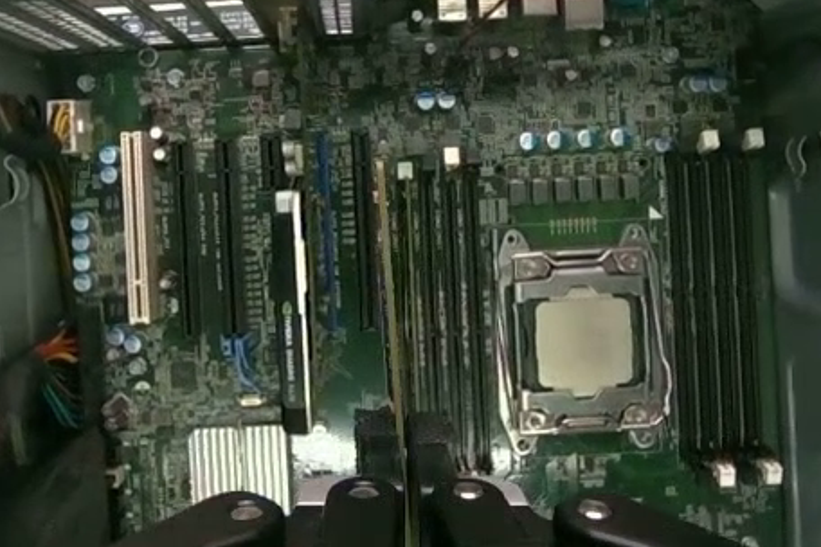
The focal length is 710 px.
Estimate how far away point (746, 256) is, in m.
0.323
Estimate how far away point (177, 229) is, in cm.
32.0
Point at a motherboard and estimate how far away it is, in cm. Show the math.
Pixel: (454, 242)
Edges: (80, 308), (766, 258)
Span in the image = sqrt((766 - 80)^2 + (308 - 258)^2) = 688 px
Physical span ≈ 31.4 cm
Distance = focal length * physical span / span in the image = 710 * 31.4 / 688 = 32.4 cm
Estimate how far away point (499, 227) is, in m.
0.327
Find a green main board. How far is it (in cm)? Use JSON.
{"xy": [523, 78], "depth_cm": 32.8}
